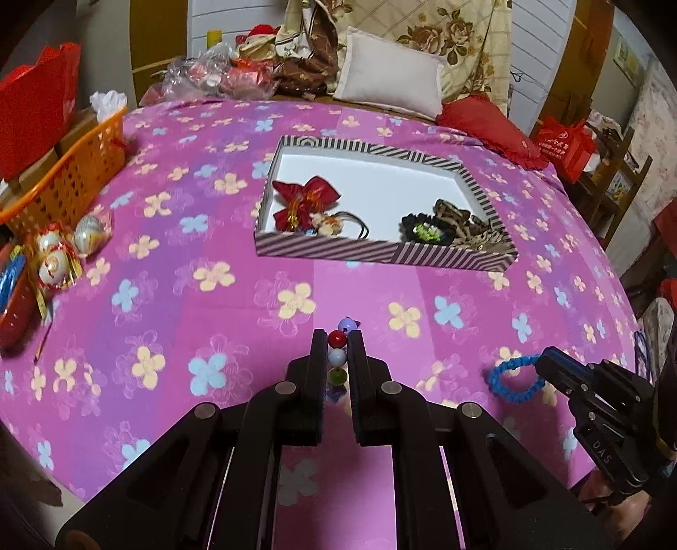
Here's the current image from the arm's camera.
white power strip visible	no
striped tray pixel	(381, 250)
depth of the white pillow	72.0cm
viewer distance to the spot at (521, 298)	29.0cm
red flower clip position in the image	(305, 201)
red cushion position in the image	(487, 123)
